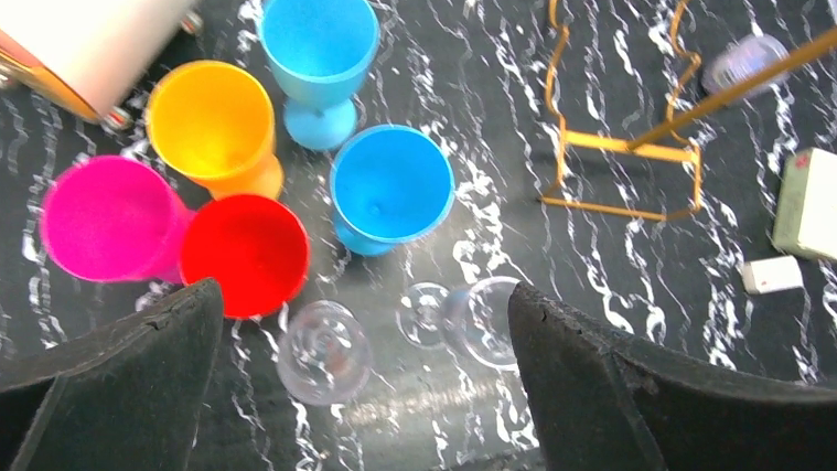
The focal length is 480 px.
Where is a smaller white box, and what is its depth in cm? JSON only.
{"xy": [771, 275], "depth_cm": 51.3}
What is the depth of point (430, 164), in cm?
35.4
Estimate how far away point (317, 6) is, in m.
0.364
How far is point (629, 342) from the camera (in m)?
0.096
